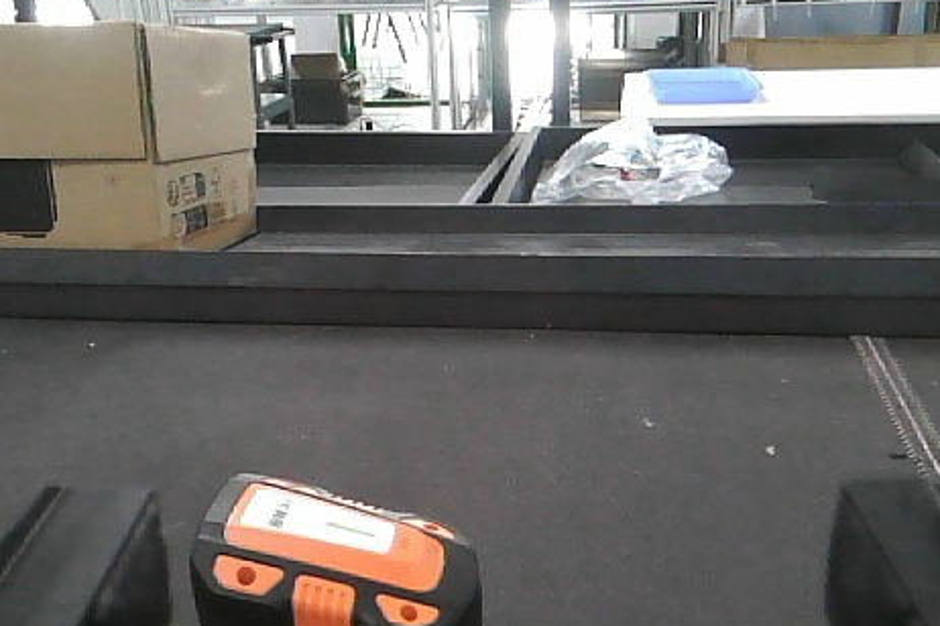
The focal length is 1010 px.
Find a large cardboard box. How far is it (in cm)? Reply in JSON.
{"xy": [102, 137], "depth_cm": 102.3}
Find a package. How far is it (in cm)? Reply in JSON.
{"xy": [666, 173], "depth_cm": 152.9}
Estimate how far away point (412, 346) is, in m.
0.94
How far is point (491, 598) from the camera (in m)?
0.59
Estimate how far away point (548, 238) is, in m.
1.16
